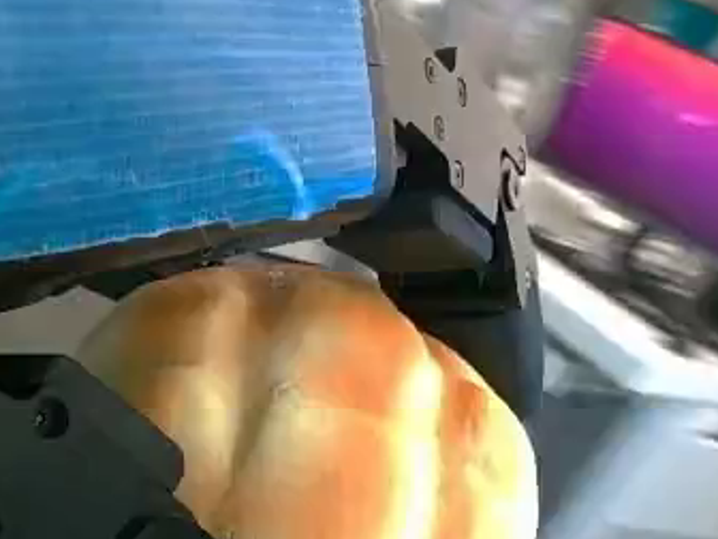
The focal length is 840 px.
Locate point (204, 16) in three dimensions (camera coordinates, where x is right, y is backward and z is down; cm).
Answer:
(-1.3, -7.0, -2.0)

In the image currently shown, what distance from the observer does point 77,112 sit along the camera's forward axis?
6.3 cm

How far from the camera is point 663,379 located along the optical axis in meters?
1.346

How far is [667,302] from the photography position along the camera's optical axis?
5.629ft

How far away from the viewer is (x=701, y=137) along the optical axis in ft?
5.272

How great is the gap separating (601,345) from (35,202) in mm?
1353

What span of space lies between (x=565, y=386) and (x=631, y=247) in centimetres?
44.5

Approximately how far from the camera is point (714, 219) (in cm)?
160.6

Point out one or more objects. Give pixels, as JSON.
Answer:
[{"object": "bun", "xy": [328, 456]}]

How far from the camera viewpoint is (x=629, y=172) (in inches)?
65.87

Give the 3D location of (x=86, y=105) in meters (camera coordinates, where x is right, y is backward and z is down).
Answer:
(-0.020, -0.064, -0.012)

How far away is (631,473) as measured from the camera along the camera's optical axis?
1.486 metres

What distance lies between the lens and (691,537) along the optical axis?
1.725m
